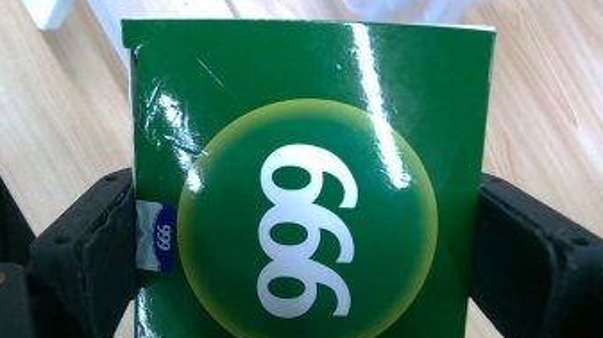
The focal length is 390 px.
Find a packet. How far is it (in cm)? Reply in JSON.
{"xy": [310, 122], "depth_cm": 8.1}
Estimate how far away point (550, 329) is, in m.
0.065
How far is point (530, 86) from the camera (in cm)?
31.6
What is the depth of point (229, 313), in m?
0.086
